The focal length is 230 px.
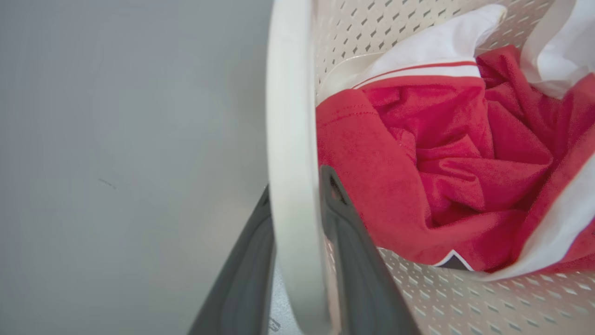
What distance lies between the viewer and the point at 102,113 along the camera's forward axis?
0.195m

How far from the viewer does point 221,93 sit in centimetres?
20.0

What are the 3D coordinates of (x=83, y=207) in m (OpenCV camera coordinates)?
(-0.192, 0.044, 0.195)

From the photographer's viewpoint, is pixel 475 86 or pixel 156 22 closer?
pixel 475 86

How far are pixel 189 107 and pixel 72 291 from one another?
20.5cm

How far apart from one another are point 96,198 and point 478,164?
0.971 ft

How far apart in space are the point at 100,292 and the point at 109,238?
0.053 m

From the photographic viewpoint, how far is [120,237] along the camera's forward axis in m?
0.198

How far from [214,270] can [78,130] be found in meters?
0.175

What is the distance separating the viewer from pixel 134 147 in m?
0.197

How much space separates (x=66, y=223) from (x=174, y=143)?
125mm

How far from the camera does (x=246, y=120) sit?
201 millimetres

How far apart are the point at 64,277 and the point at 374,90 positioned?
310 mm

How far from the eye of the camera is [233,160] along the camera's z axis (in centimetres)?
20.1

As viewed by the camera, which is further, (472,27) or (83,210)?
(83,210)

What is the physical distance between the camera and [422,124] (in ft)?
0.466

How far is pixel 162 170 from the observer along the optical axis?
7.81 inches

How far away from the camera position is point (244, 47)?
20.0 cm

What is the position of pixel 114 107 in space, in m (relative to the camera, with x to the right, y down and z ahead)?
(-0.162, -0.045, 0.195)

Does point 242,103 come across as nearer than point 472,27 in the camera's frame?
No

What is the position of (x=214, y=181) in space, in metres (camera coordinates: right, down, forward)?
(-0.073, 0.020, 0.201)
